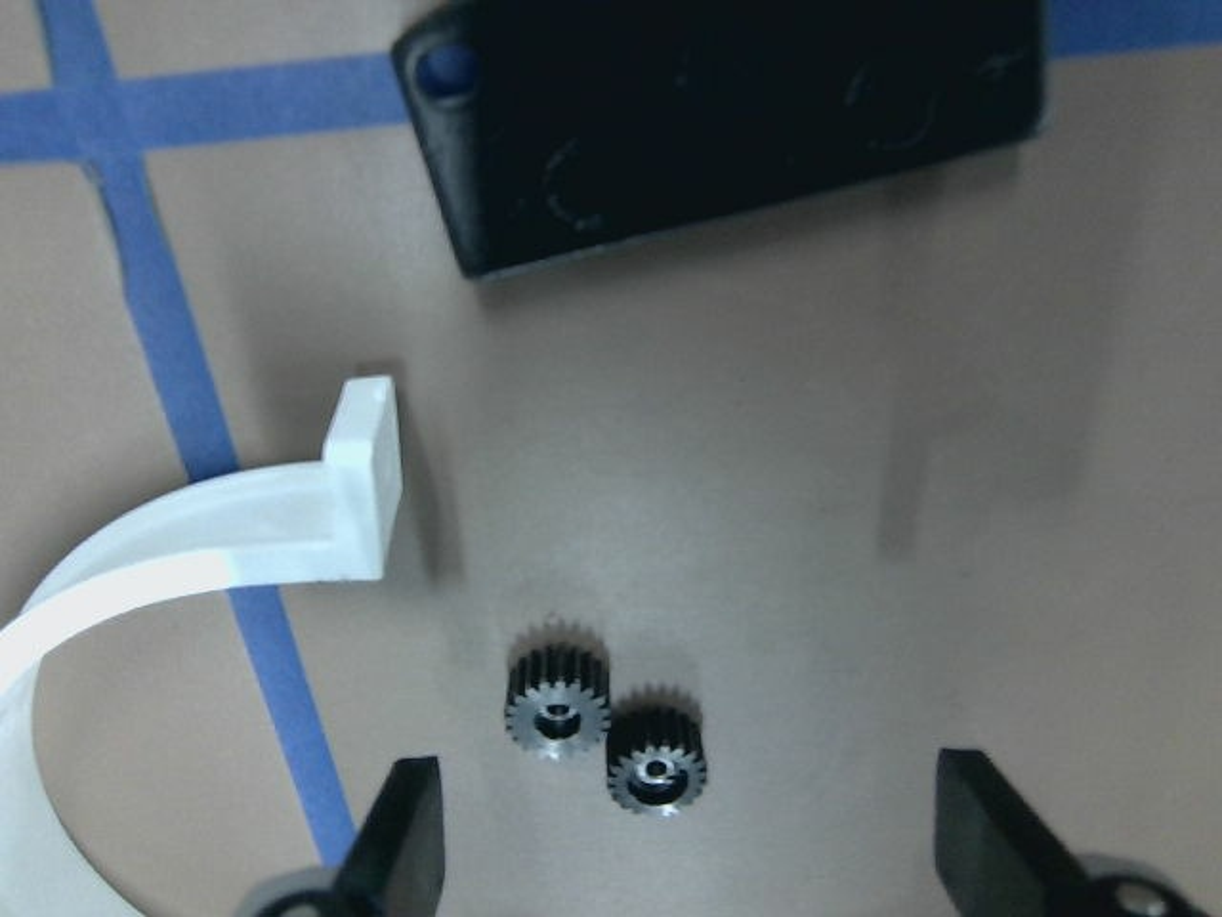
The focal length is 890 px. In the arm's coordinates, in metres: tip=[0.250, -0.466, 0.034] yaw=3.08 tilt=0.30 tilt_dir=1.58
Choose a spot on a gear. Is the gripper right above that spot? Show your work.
Gear: at (558, 707)
Going straight down, the gripper lands at: (672, 678)
Gap right in the image ≈ -0.024 m
Gap up in the image ≈ -0.001 m
Image right, in the arm's axes = (cos(yaw), sin(yaw)) = (cos(3.08), sin(3.08)) = (-0.998, 0.062)
Image up, in the arm's axes = (-sin(yaw), cos(yaw)) = (-0.062, -0.998)
Move = gap right × image right + gap up × image up = -0.024 × (-0.998, 0.062) + (-0.001) × (-0.062, -0.998) = (0.024, 0.000) m
Goal = tip + move = (0.250, -0.466) + (0.024, 0.000) = (0.274, -0.466) m
Distance to move = √(0.024² + 0.000²) = 0.024 m
Lined up (within 0.02 m)? 0.024 ≥ 0.02, so no
